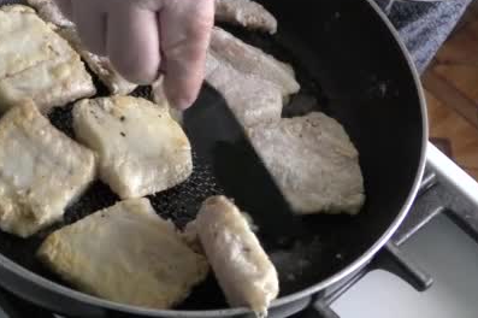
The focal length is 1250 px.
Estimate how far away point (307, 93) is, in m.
0.723
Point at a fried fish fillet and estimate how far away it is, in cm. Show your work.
Pixel: (125, 257)
Opposite edges: (43, 242), (207, 271)
Span in the image = sqrt((207 - 43)**2 + (271 - 242)**2) = 167 px
Physical span ~ 8.0 cm
Depth = focal length * physical span / span in the image = 1250 * 8.0 / 167 = 59.9 cm
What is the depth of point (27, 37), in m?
0.689
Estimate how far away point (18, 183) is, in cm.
63.1
